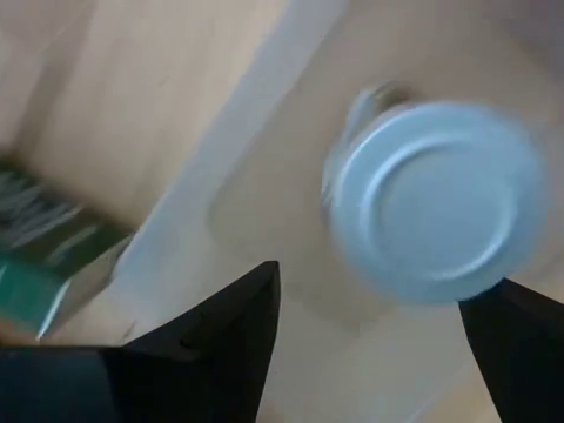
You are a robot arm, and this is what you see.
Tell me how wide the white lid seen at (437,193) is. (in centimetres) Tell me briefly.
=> roughly 4.4 centimeters
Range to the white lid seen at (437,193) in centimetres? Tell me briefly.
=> Close to 7.8 centimeters.
